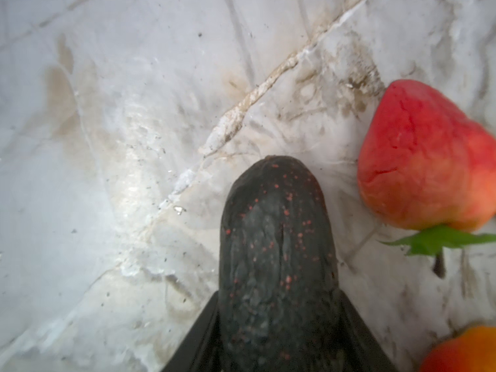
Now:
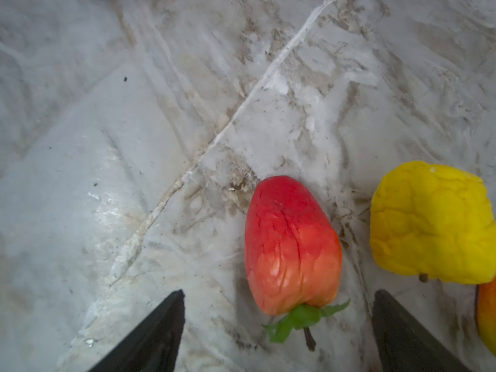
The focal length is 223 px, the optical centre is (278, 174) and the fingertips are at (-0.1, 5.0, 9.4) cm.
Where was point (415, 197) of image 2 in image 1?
out of view
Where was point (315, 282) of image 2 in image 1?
[478, 203]
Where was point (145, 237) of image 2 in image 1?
[247, 114]
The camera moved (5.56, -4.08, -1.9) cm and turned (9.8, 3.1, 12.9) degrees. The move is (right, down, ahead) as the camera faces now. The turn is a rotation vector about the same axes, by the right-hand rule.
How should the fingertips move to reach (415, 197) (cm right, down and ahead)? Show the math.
Match in image 1: out of view, so can't triangulate
Depth ≈ 12.0 cm
Right of the camera = (x - centre x) × depth / focal length = (415 - 278) × 12.0 / 223 = 7.4 cm
Down from the camera = (y - centre y) × depth / focal length = (197 - 174) × 12.0 / 223 = 1.2 cm
Offset = (right, down, depth) - fingertips = (7.4, 1.2, 12.0) - (-0.1, 5.0, 9.4) = (7.5, -3.8, 2.6) cm
Between the fingers? no
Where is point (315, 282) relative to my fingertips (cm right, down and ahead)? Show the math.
Match in image 1: (478, 203)
Lens distortion: small
Corrected for the turn = (478, 203) rotated by (-9.8, -3.1, -12.9) degrees = (466, 197)
Disparity in x = 466 - 315 = 151 px
Pixels from centre = 466 - 278 = 188 px
Depth = (focal length × move right - pixels from centre × move ahead) / disparity = (223 × 5.56 - 188 × (-1.9)) / 151 = (1239.88 - (-357.2)) / 151 = 1597.08 / 151 = 10.6 cm
Right of the camera ≈ 1.8 cm
Down from the camera ≈ 4.8 cm
Offset = (right, down, depth) - fingertips = (1.8, 4.8, 10.6) - (-0.1, 5.0, 9.4) = (1.9, -0.2, 1.2) cm
Between the fingers? maybe
